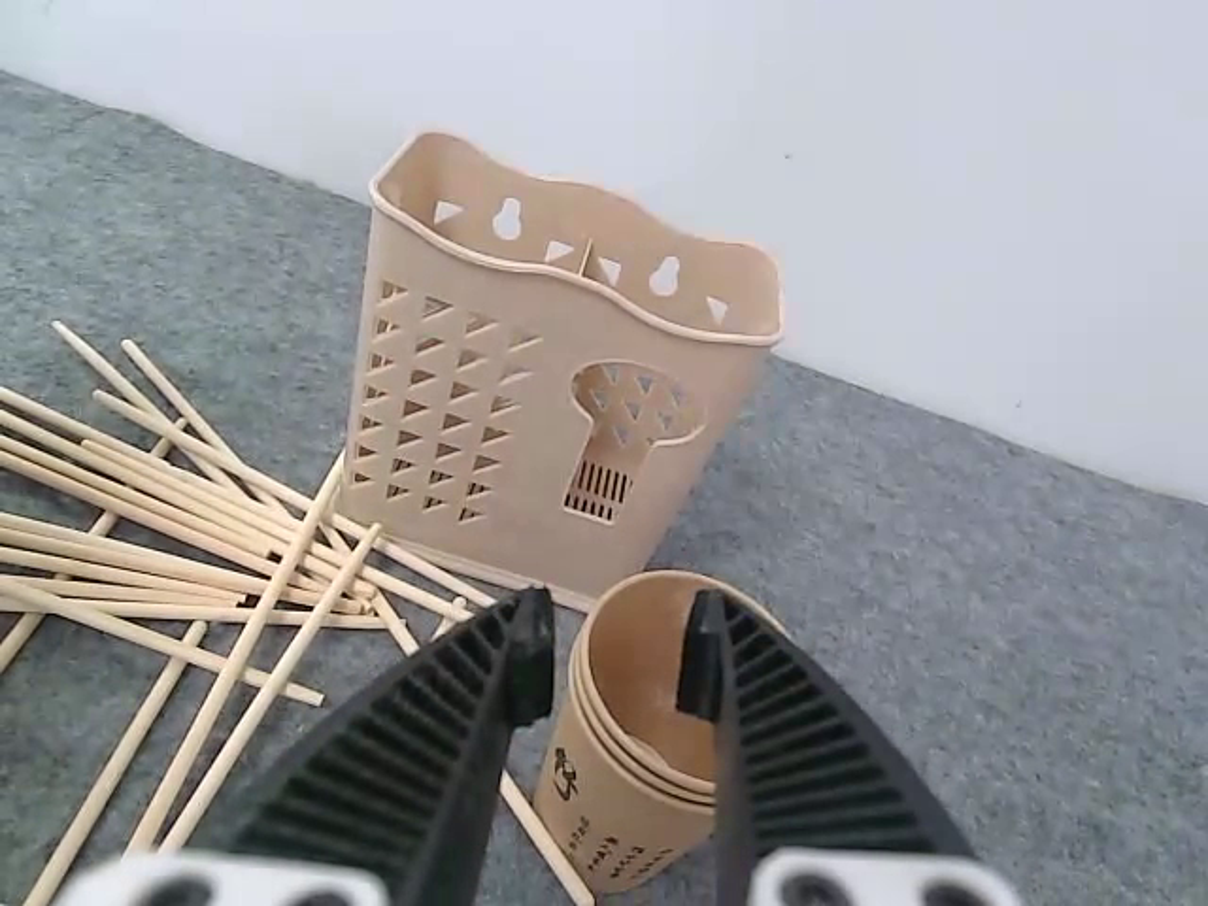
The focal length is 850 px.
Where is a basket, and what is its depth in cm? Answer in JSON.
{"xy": [559, 350], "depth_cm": 29.6}
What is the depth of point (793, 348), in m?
0.61
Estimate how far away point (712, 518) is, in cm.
46.0
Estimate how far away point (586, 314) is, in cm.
28.4
